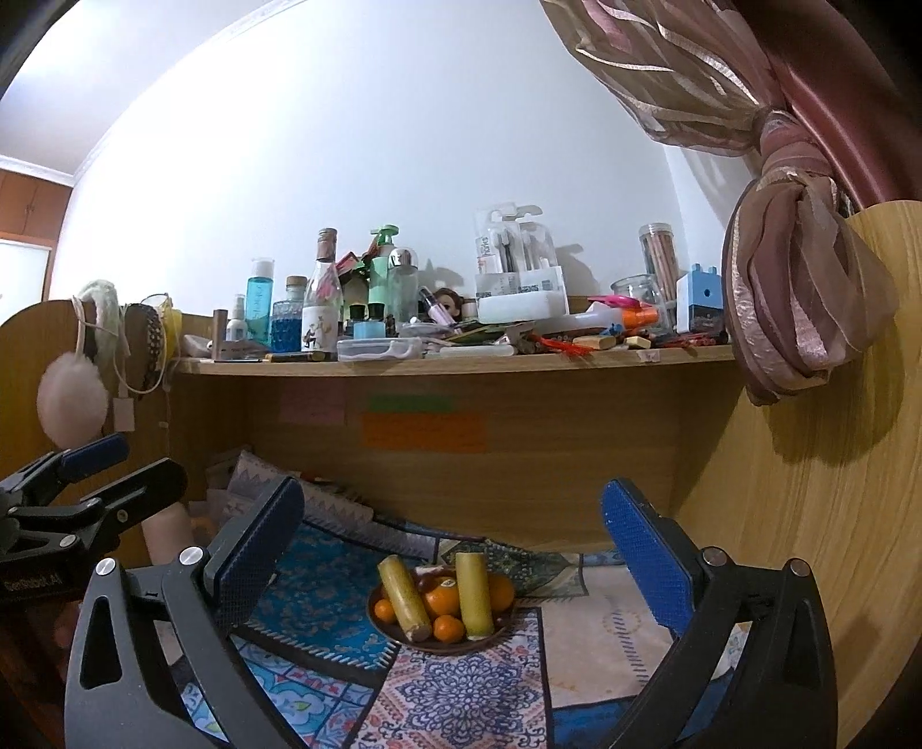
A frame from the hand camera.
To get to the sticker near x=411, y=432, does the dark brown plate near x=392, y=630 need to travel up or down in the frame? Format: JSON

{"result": "up"}

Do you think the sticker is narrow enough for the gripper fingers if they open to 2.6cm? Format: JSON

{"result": false}

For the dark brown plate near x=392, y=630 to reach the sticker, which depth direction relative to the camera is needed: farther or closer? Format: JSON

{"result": "farther"}

